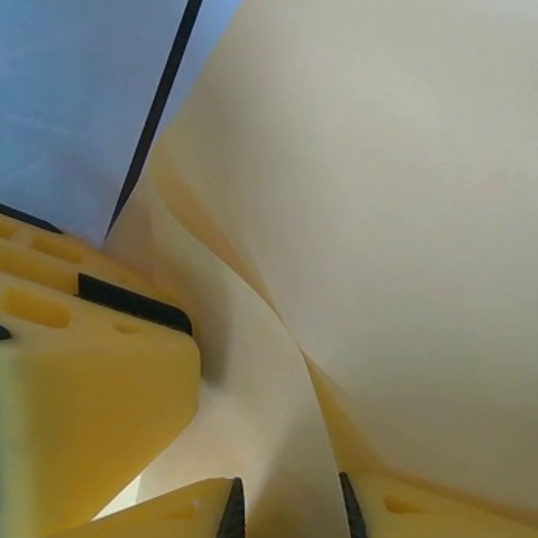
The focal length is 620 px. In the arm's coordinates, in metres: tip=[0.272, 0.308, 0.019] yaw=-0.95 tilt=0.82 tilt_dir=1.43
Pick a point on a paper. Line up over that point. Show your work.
Paper: at (515, 212)
Spot straight below the gripper: (314, 499)
Error right in the image ≈ 0.032 m
Error up in the image ≈ 0.042 m
Image right, in the arm's axes = (cos(yaw), sin(yaw)) = (cos(-0.95), sin(-0.95)) = (0.582, -0.813)
Image up, in the arm's axes = (-sin(yaw), cos(yaw)) = (0.813, 0.582)
Move = error right × image right + error up × image up = 0.032 × (0.582, -0.813) + 0.042 × (0.813, 0.582) = (0.053, -0.002) m
New position = tip + move = (0.272, 0.308) + (0.053, -0.002) = (0.325, 0.306) m
Length of the move = √(0.053² + (-0.002)²) = 0.053 m
Lined up to begin with (within 0.02 m)? 0.053 ≥ 0.02, so no
